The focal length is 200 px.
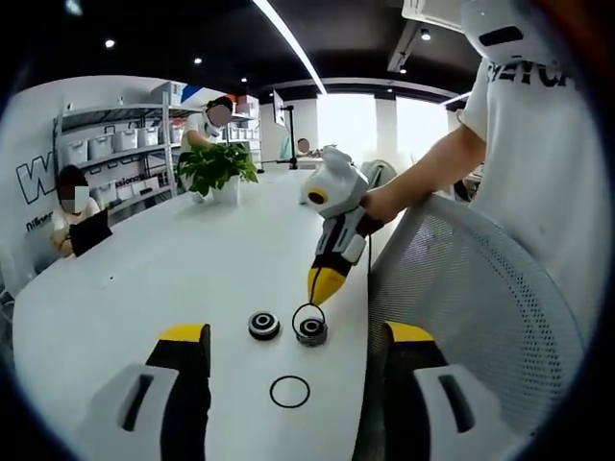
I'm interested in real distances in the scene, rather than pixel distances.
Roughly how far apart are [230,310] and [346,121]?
19.522ft

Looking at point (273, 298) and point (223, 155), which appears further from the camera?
point (223, 155)

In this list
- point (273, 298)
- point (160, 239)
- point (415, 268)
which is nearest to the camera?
point (415, 268)

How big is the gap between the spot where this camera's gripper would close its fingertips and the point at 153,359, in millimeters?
90

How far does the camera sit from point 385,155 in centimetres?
515.2

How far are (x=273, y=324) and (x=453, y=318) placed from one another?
0.744ft

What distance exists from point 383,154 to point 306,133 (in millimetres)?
2316

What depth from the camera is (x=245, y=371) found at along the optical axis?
0.199m

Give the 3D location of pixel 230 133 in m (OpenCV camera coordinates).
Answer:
(-1.469, -2.006, 3.532)

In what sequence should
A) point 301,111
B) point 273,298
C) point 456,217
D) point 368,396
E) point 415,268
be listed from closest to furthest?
point 368,396
point 456,217
point 415,268
point 273,298
point 301,111

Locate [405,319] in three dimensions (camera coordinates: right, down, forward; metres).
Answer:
(0.140, 0.118, 0.237)

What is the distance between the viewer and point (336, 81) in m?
4.092

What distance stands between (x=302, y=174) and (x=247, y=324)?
156.4 cm

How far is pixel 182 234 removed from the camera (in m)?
0.581

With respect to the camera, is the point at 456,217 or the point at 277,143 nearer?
the point at 456,217

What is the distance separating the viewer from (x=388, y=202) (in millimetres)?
288

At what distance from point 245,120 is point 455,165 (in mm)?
5008

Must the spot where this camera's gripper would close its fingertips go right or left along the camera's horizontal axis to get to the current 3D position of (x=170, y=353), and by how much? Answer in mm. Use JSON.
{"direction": "left", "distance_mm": 64}

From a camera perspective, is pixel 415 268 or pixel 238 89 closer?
pixel 415 268

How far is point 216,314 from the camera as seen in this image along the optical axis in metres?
0.287

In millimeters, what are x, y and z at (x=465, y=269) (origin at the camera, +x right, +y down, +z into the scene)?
(192, 42, 181)

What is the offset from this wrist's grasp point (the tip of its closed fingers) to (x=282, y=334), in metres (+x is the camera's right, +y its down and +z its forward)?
(-0.032, 0.082, 0.142)

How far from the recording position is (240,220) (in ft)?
2.244

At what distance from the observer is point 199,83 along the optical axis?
2712 mm

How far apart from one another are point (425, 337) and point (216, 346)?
256mm

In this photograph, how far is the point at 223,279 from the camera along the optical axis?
0.372 metres

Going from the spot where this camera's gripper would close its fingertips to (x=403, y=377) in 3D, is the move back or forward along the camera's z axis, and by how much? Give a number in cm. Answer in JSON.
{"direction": "back", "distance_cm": 5.8}
